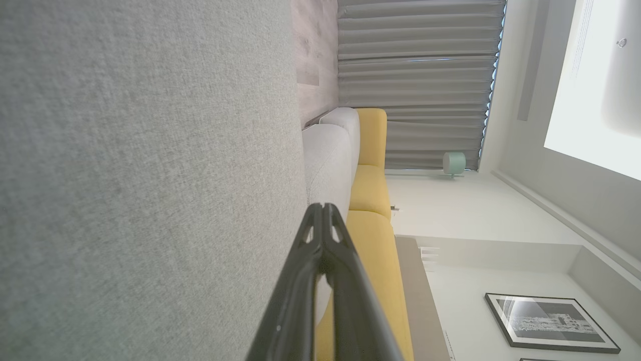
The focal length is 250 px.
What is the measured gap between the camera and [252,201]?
219 millimetres

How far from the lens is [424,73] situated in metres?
3.19

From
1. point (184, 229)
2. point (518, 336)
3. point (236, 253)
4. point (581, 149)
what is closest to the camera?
point (184, 229)

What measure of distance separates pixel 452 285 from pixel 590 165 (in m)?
1.61

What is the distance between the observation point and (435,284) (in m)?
1.86

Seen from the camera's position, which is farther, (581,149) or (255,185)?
(581,149)

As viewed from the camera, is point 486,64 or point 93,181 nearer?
point 93,181

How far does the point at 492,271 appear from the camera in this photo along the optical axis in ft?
6.46

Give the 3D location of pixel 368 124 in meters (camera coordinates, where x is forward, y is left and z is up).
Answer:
(2.760, -0.540, 0.763)

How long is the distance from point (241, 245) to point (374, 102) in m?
3.56

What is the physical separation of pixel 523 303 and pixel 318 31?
2604mm

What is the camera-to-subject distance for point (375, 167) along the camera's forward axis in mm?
2796

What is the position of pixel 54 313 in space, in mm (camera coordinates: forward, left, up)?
(88, 102, -47)

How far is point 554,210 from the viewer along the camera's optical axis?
7.394 feet

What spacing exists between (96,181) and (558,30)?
3.79 metres

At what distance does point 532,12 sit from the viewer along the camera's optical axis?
106.92 inches

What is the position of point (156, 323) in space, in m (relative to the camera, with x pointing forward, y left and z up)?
(0.131, 0.089, -0.072)

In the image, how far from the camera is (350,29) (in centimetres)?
316.5

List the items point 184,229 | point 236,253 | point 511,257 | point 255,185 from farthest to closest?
point 511,257, point 255,185, point 236,253, point 184,229

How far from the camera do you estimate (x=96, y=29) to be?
0.312ft

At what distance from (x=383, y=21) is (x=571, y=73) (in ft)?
6.87

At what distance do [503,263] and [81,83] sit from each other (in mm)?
2521

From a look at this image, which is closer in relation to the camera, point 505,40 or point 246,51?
point 246,51
